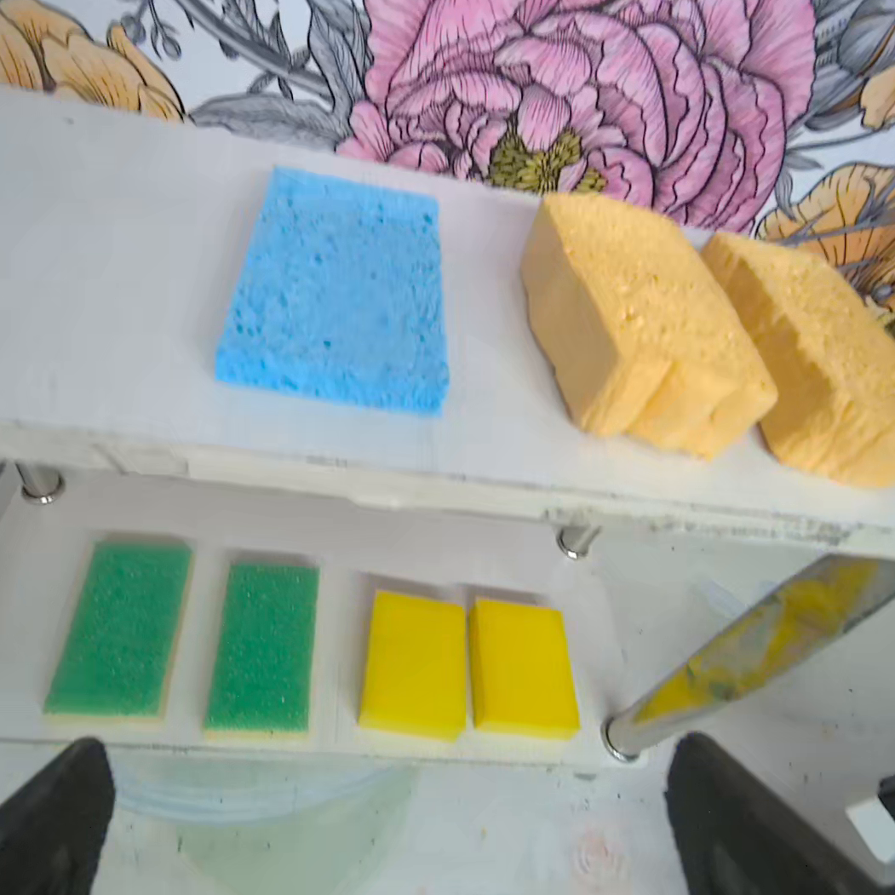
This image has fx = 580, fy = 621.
Which vertical line of a 3x3 composition grid lies closer to the green sponge @ (122, 632): left or right? Left.
After mirroring the image left-to-right, which would appear higher, the green sponge @ (122, 632) or the blue sponge @ (332, 330)? The blue sponge.
With y measured upward from the image's bottom edge, is the y of the blue sponge @ (332, 330) greater than the y of the green sponge @ (122, 632)? Yes.
Sliding the blue sponge @ (332, 330) straight sideways in the image until it meets the green sponge @ (122, 632), which direction would it travel: left or right? Left.
